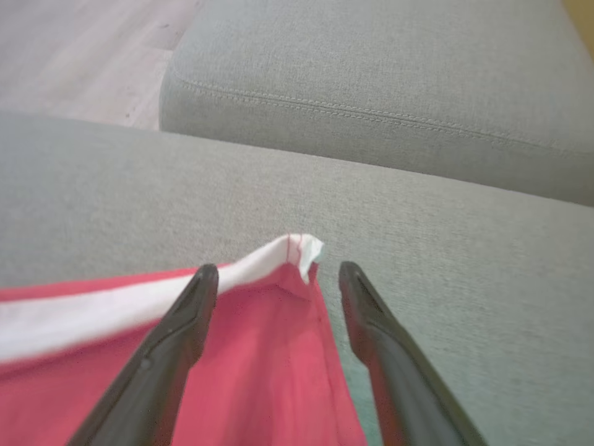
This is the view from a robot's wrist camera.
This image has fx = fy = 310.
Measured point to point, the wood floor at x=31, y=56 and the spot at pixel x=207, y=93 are 1098 millimeters apart.
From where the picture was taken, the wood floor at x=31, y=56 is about 983 millimeters away.
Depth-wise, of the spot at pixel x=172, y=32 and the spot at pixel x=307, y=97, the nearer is the spot at pixel x=307, y=97.
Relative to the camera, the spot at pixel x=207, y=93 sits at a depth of 358 millimeters.
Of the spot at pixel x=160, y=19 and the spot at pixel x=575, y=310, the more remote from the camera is the spot at pixel x=160, y=19.
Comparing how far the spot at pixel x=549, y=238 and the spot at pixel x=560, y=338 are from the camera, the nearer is the spot at pixel x=560, y=338.
